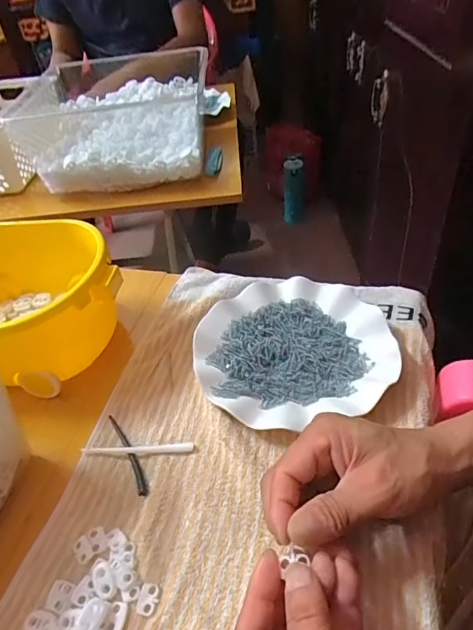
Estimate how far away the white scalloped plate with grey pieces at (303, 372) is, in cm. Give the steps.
Edges: (192, 354), (401, 354)
Physical span across the view ≈ 20.3 cm
Apparent span = 401 − 192 = 209 px
Focal length ≈ 440 px
Depth = focal length × physical span ÷ apparent span = 440 × 20.3 ÷ 209 = 42.7 cm
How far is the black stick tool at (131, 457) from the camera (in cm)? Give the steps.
Edges: (111, 415), (144, 497)
Physical span across the view ≈ 7.4 cm
Apparent span = √((144 − 111)² + (497 − 415)²) = 88 px
Depth = focal length × physical span ÷ apparent span = 440 × 7.4 ÷ 88 = 37.0 cm
